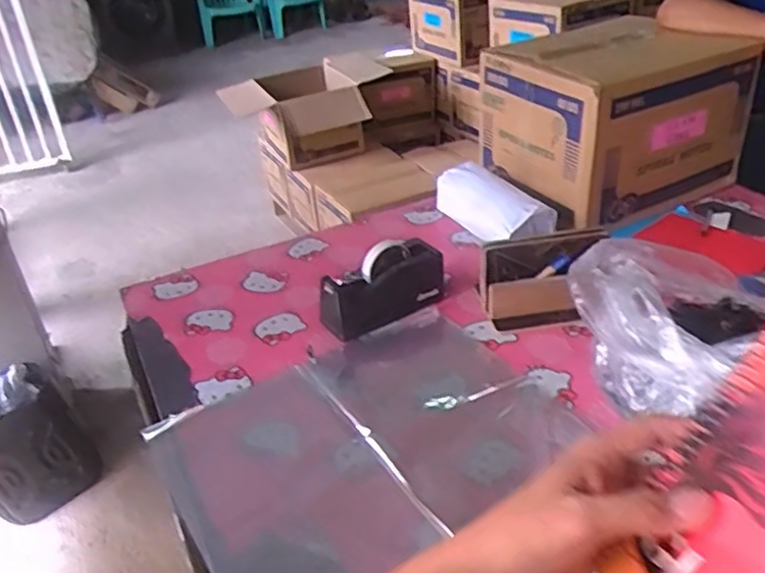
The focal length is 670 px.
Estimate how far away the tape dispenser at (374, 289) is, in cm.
106.1
